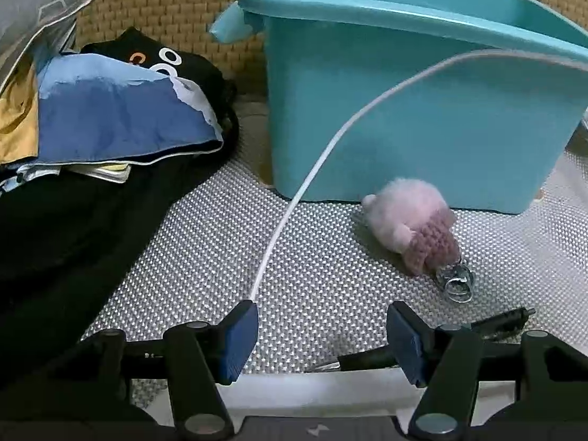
Q1. For grasp planning: is the width of the pink crochet keychain plush near (410, 217) less than 1.2 inches? (Y/N)
A1. N

Q2. To get the pink crochet keychain plush near (410, 217) onto the teal plastic bin near (484, 129), is the required image direction down or up?
A2. up

